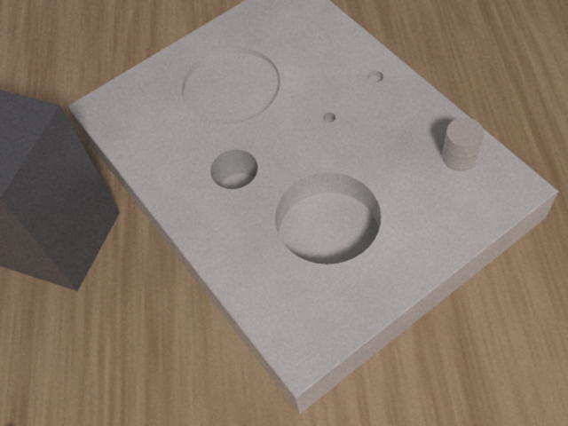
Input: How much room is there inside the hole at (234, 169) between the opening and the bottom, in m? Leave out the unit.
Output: 0.018
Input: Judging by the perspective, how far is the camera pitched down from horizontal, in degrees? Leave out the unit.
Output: 59
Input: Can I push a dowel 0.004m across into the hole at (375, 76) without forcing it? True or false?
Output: true
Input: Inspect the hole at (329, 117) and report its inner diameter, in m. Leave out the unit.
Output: 0.005
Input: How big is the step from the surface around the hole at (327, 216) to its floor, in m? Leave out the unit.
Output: 0.016
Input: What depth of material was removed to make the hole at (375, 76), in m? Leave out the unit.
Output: 0.004
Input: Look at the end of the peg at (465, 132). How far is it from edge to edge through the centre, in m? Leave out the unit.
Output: 0.014
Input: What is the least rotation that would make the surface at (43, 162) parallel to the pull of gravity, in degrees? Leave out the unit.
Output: 0
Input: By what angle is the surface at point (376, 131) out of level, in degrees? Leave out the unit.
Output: 0
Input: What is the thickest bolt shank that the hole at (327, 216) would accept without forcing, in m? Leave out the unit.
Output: 0.042
